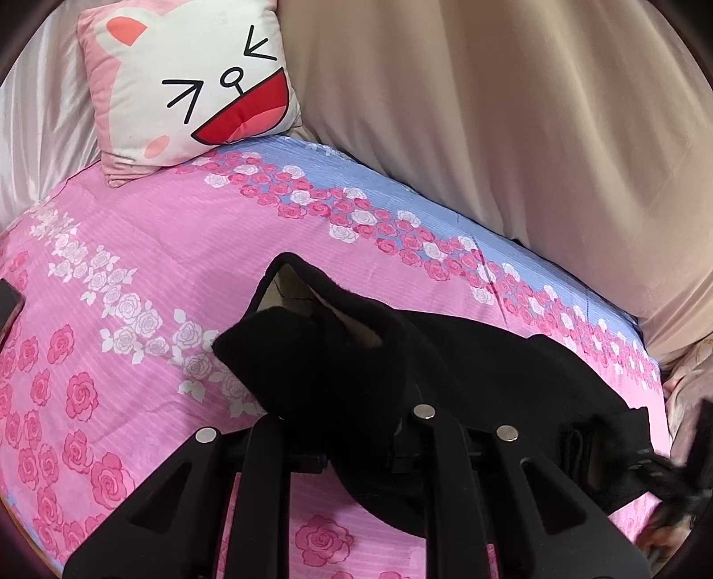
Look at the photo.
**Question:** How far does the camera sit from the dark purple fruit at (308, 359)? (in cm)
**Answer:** Not in this picture.

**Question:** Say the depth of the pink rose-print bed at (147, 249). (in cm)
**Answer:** 21.4 cm.

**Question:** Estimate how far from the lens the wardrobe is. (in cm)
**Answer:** Not found.

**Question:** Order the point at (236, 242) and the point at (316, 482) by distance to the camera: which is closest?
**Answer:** The point at (316, 482).

